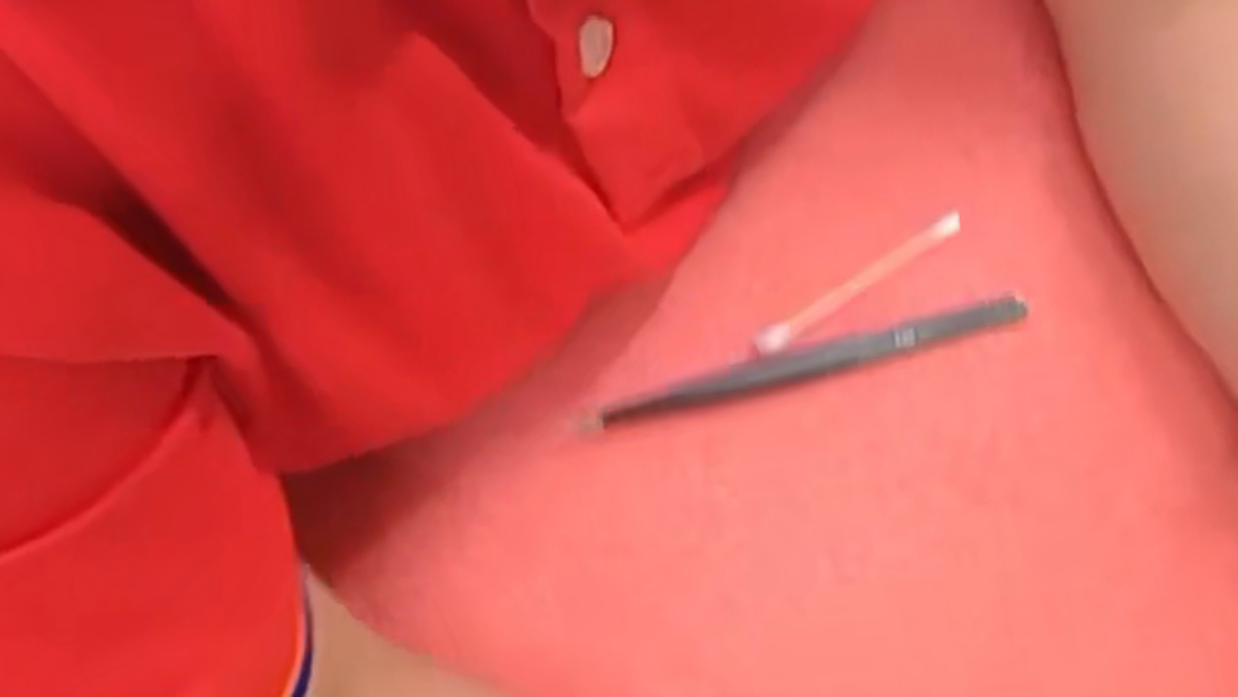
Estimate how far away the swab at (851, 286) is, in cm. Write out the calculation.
Edge pixels: (754, 351), (960, 220)
True span across the line of sight: about 7.2 cm
Apparent span = sqrt((960 - 754)^2 + (351 - 220)^2) = 244 px
Focal length: about 1220 px
Distance = focal length * true span / apparent span = 1220 * 7.2 / 244 = 36.0 cm
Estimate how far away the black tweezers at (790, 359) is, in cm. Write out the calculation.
Edge pixels: (593, 419), (1027, 306)
True span across the line of sight: about 13.0 cm
Apparent span = sqrt((1027 - 593)^2 + (419 - 306)^2) = 448 px
Distance = focal length * true span / apparent span = 1220 * 13.0 / 448 = 35.4 cm
